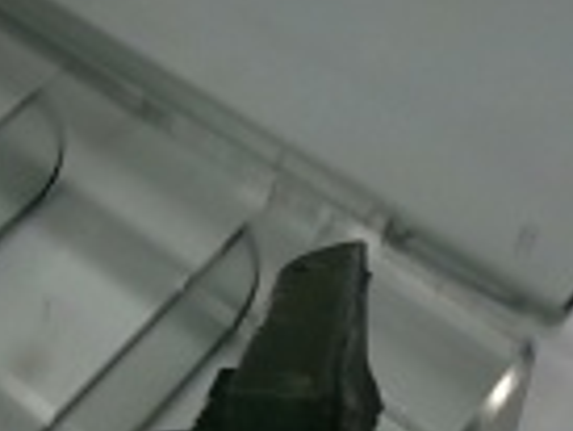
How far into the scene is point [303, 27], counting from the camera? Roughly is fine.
24 cm.
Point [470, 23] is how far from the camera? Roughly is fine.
24 cm.
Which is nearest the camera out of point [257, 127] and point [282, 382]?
Point [282, 382].
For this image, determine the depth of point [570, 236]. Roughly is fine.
19 cm.
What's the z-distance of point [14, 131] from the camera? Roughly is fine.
23 cm.
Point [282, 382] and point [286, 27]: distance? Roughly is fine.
18 cm.
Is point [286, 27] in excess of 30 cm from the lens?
Nope.
